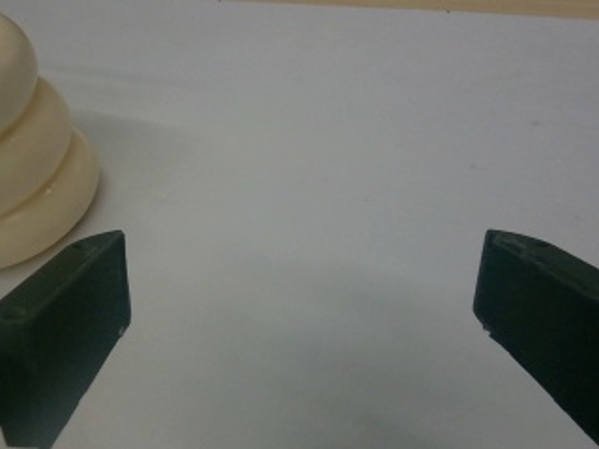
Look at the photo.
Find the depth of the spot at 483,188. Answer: 21.3 centimeters
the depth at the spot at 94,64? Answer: 31.7 centimeters
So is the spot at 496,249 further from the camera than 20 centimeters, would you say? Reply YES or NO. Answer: NO
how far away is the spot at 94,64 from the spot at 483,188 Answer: 30.1 centimeters
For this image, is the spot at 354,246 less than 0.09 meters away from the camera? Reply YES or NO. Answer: NO
